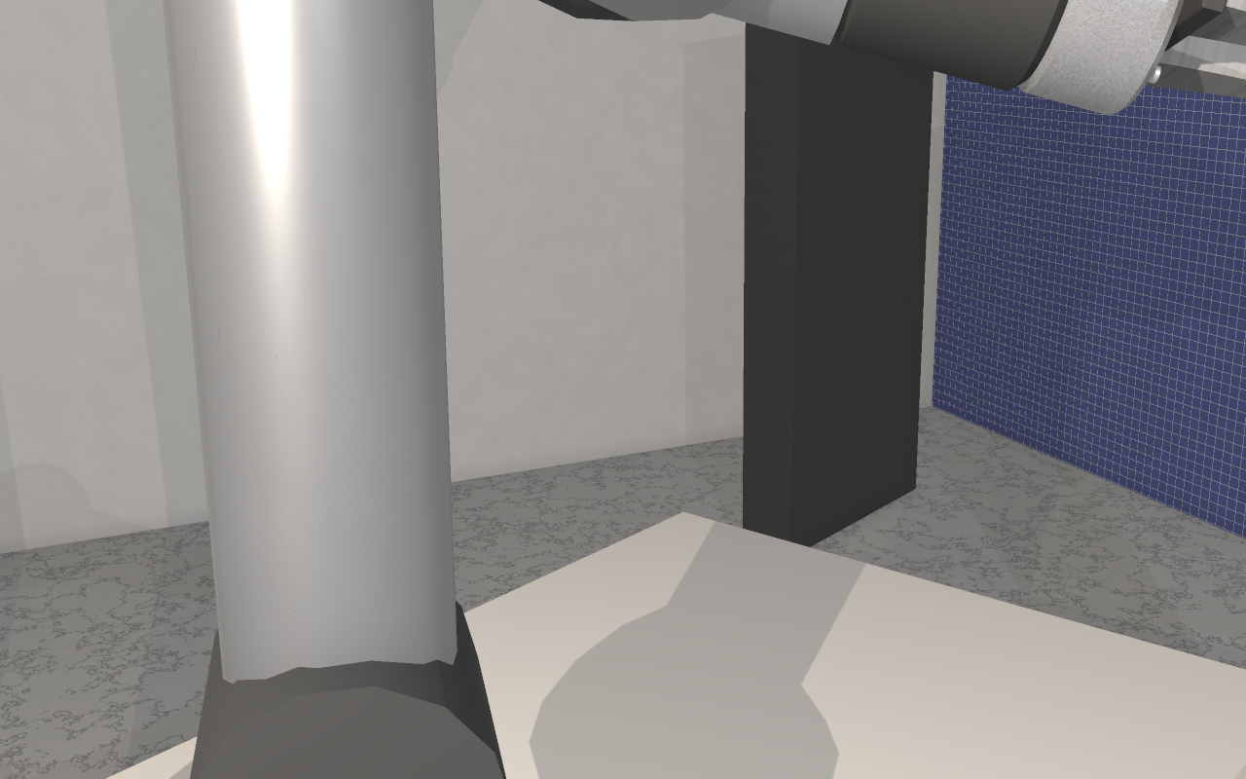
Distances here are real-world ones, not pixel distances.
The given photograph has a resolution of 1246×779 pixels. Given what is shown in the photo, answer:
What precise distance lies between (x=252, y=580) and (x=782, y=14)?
0.214 m

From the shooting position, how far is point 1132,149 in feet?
11.175

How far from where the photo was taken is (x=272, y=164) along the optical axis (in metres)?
0.308

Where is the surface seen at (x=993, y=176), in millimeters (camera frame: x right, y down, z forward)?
(1059, -608, 3908)

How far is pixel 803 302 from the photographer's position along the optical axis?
3.031 meters

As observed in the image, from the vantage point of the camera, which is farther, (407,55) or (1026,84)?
(1026,84)

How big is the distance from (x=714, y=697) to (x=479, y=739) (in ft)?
1.520

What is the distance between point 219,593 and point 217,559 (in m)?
0.010

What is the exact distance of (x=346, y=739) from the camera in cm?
33.4

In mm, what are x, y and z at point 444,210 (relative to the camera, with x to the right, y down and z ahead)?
(-461, -461, 3528)

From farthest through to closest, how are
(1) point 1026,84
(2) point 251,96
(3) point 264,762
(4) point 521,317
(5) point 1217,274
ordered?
(4) point 521,317 > (5) point 1217,274 > (1) point 1026,84 > (3) point 264,762 > (2) point 251,96

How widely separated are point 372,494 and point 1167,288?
10.968ft

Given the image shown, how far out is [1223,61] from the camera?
1.357 ft

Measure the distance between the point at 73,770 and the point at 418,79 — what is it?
232.9 cm

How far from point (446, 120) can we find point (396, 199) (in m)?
3.239

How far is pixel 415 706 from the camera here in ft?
1.101

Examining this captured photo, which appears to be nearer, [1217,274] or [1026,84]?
[1026,84]

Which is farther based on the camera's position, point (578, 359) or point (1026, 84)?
point (578, 359)

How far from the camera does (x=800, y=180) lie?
2.942m

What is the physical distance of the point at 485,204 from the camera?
356.8 centimetres

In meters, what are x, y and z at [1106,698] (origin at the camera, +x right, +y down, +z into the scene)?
(0.275, 0.176, 0.778)

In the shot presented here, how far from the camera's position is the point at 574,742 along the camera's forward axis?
0.743 meters

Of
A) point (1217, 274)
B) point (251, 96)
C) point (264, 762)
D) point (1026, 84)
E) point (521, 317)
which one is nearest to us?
point (251, 96)
